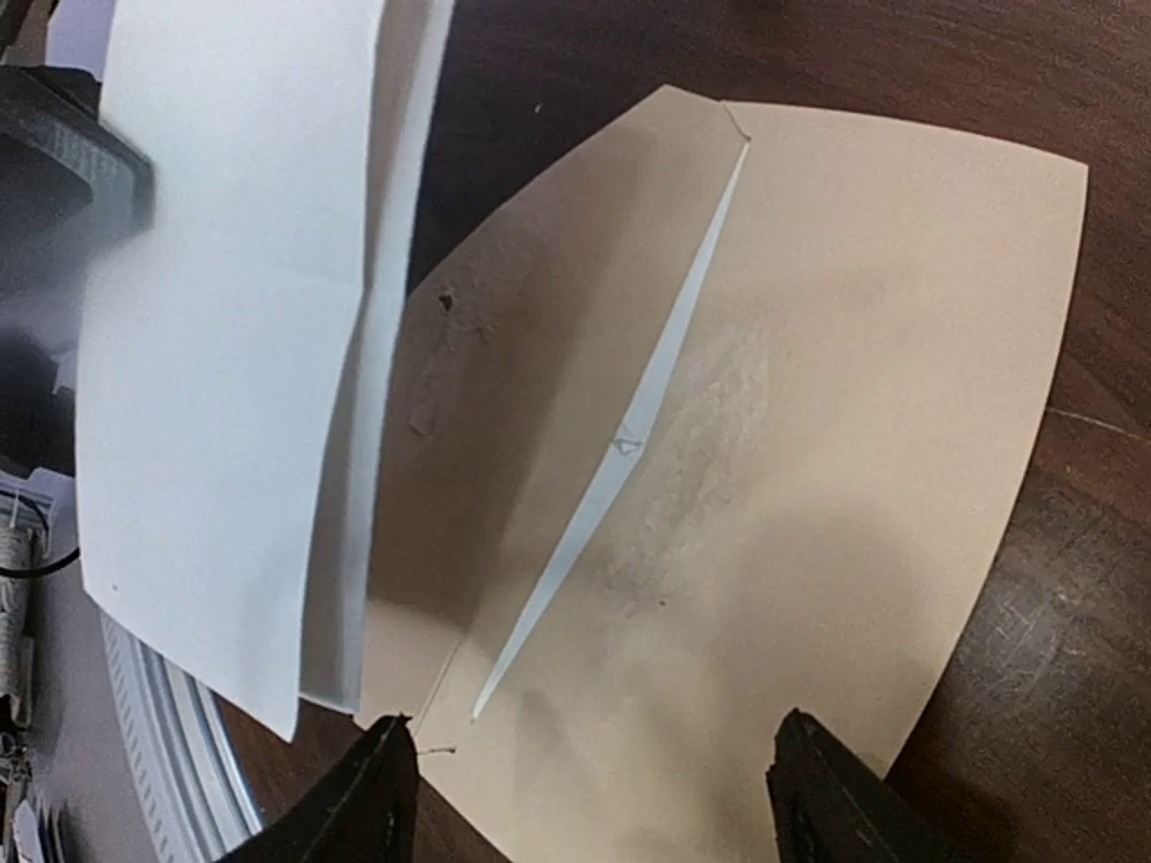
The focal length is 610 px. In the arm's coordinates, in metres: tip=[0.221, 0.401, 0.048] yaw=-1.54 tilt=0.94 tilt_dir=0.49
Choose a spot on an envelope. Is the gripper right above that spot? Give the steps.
Envelope: at (722, 387)
Where the gripper would land: (681, 732)
Error right in the picture ≈ 0.016 m
Error up in the picture ≈ 0.078 m
Picture right, in the arm's axes = (cos(yaw), sin(yaw)) = (cos(-1.54), sin(-1.54)) = (0.031, -1.000)
Picture up, in the arm's axes = (-sin(yaw), cos(yaw)) = (1.000, 0.031)
Move = error right * picture right + error up * picture up = 0.016 * (0.031, -1.000) + 0.078 * (1.000, 0.031) = (0.078, -0.014) m
New position = tip + move = (0.221, 0.401) + (0.078, -0.014) = (0.299, 0.387) m
Length of the move = sqrt(0.078^2 + (-0.014)^2) = 0.079 m
Lined up (within 0.02 m)? 0.079 >= 0.02, so no
